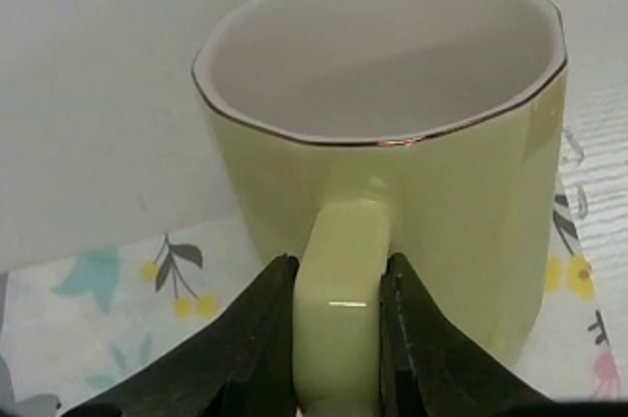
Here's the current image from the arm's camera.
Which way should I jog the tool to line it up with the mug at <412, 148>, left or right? Right.
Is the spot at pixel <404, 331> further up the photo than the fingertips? No.
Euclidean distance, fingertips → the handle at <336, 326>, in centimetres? 2.2 centimetres.
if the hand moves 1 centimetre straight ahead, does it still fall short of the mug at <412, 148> Yes.
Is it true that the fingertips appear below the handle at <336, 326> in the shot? No.
